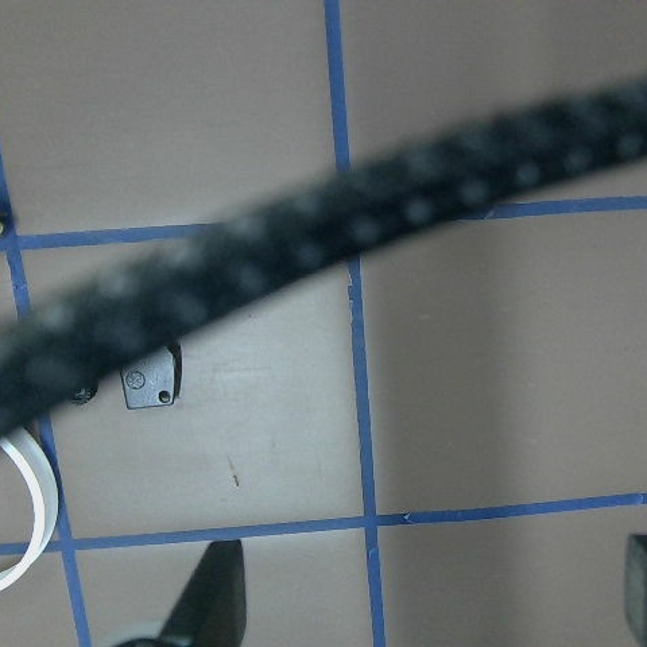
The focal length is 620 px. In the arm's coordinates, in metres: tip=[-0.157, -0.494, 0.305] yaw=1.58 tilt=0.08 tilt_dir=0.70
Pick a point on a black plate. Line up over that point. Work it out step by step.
Black plate: at (152, 384)
Spot straight below the gripper: (379, 329)
Offset right in the image ≈ -0.169 m
Offset up in the image ≈ -0.035 m
Image right, in the arm's axes = (cos(yaw), sin(yaw)) = (cos(1.58), sin(1.58)) = (-0.009, 1.000)
Image up, in the arm's axes = (-sin(yaw), cos(yaw)) = (-1.000, -0.009)
Move = offset right * image right + offset up * image up = -0.169 * (-0.009, 1.000) + (-0.035) * (-1.000, -0.009) = (0.037, -0.169) m
New position = tip + move = (-0.157, -0.494) + (0.037, -0.169) = (-0.120, -0.663) m
Distance to move = sqrt(0.037^2 + (-0.169)^2) = 0.173 m
Already lined up (within 0.02 m)? 0.173 >= 0.02, so no
